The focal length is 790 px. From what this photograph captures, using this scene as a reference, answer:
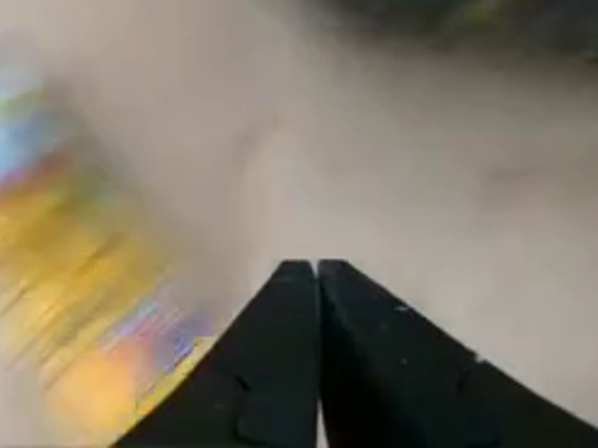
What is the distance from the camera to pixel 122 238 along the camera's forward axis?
0.512 ft

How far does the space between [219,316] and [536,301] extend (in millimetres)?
60

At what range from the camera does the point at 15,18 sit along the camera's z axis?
18.5 centimetres

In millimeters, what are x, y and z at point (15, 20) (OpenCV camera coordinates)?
(-69, -50, 185)

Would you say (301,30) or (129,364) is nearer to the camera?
(129,364)

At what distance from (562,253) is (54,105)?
11.3cm

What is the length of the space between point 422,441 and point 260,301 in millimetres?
32

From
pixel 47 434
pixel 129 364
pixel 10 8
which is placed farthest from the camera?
pixel 10 8

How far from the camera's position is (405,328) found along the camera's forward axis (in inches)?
3.34

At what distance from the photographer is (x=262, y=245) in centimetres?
16.1

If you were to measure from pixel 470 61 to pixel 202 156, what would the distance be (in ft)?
0.20

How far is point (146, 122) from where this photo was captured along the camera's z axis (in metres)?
0.17

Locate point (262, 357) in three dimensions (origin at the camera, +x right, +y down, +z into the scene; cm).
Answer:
(-0.4, 1.3, 7.7)

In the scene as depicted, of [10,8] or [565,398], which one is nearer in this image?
[565,398]

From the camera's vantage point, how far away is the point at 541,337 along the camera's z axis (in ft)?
0.49

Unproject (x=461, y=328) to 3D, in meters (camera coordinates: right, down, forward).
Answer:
(0.030, 0.019, 0.152)

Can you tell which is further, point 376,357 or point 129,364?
point 129,364

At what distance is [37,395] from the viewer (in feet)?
0.52

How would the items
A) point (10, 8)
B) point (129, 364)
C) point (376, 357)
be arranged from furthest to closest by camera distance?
point (10, 8) > point (129, 364) > point (376, 357)

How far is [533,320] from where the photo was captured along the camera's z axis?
0.496 ft

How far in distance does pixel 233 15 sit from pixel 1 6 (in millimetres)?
60

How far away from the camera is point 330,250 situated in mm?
159
